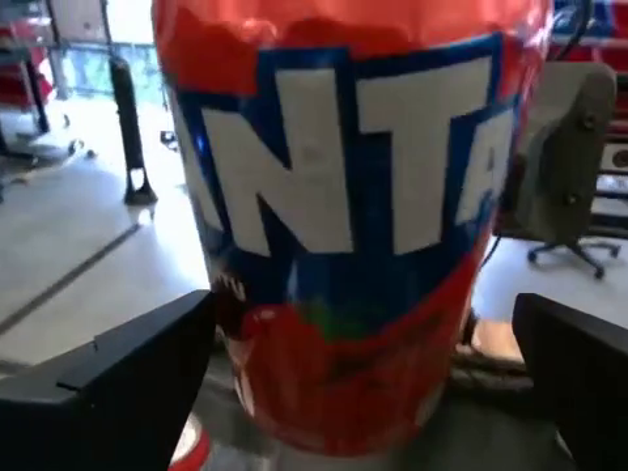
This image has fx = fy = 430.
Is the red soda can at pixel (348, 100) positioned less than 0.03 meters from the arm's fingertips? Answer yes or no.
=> no
